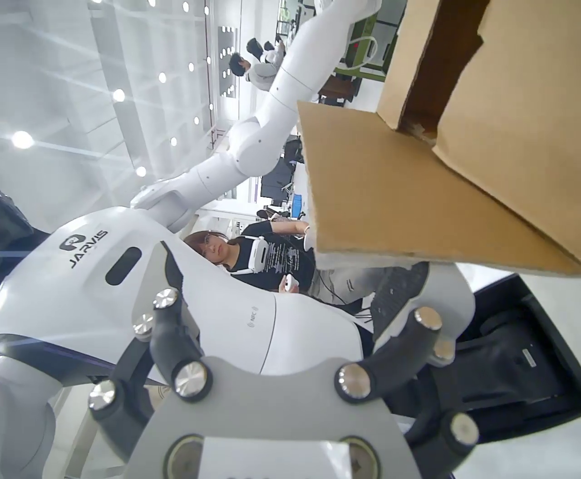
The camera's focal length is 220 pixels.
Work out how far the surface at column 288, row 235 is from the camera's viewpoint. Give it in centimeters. 112.5 cm
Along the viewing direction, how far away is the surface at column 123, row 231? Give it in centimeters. 34.5 cm
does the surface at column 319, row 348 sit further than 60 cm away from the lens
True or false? false
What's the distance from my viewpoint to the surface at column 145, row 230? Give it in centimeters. 37.8 cm
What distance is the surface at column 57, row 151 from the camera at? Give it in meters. 2.937 m
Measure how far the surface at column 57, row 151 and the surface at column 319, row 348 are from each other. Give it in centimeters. 446.7 cm
